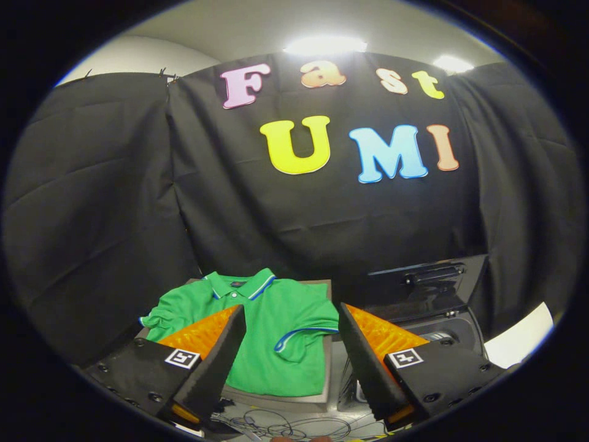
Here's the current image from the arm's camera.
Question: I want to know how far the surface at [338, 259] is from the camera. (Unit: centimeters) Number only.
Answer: 96.4

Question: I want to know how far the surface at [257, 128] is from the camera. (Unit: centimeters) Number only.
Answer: 84.1

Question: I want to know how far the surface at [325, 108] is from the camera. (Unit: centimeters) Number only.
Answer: 82.0

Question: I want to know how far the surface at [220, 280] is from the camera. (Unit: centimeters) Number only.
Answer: 41.0

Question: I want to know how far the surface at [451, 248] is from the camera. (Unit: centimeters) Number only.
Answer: 92.2

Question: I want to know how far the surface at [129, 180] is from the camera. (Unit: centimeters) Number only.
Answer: 59.4

